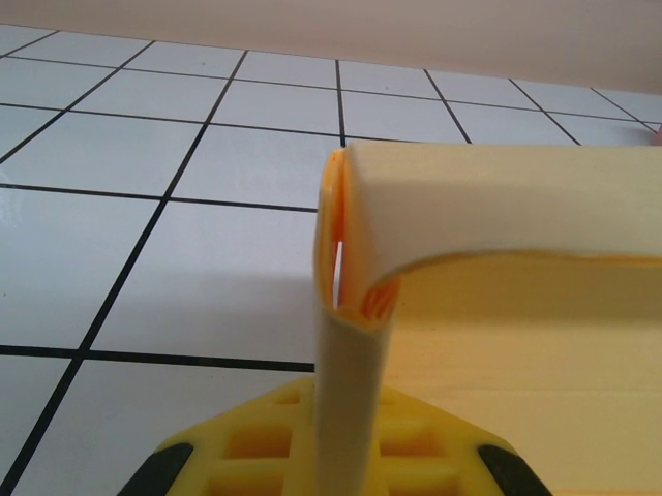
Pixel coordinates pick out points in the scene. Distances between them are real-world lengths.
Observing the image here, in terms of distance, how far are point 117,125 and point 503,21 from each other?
42.9cm

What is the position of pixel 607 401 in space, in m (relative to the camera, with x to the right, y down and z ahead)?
(0.082, 0.044, 0.118)

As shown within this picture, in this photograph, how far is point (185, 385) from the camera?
138 mm

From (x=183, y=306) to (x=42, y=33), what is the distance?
1.410 feet

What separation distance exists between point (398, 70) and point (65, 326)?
410mm

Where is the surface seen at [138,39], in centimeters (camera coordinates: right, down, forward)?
(-20.8, -23.0, 44.1)

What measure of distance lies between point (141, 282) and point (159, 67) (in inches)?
11.29

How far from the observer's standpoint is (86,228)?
19.5cm

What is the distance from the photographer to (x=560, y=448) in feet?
0.39

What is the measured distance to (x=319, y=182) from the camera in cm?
25.0

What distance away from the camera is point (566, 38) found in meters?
0.47

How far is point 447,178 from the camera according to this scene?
2.22 inches

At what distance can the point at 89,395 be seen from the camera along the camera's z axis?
13.2 cm

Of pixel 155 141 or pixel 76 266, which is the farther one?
pixel 155 141

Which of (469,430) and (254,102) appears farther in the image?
(254,102)

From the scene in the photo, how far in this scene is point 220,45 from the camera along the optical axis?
1.488 feet
